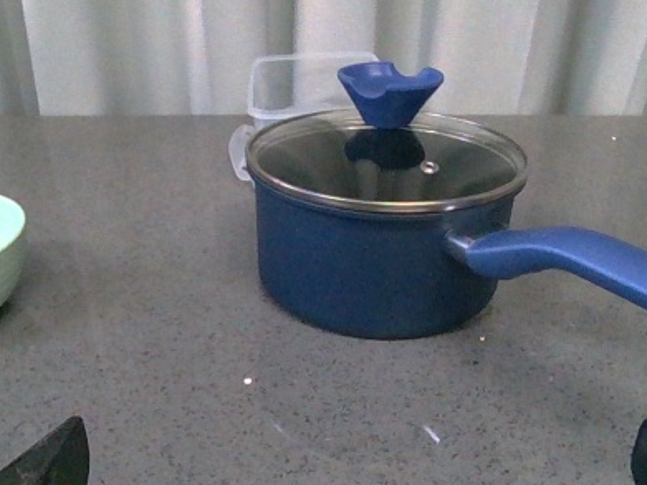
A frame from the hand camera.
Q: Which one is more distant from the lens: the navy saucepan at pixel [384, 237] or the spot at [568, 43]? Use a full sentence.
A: For the navy saucepan at pixel [384, 237] versus the spot at [568, 43], the deeper object is the spot at [568, 43].
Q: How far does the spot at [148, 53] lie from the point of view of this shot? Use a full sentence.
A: Measured from the camera, the spot at [148, 53] is 767 millimetres away.
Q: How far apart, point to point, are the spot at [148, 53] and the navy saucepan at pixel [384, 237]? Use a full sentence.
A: The spot at [148, 53] and the navy saucepan at pixel [384, 237] sit about 528 millimetres from each other.
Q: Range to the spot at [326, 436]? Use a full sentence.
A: From where the picture was taken, the spot at [326, 436] is about 312 millimetres away.
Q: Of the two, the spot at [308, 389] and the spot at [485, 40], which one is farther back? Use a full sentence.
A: Of the two, the spot at [308, 389] and the spot at [485, 40], the farther is the spot at [485, 40].
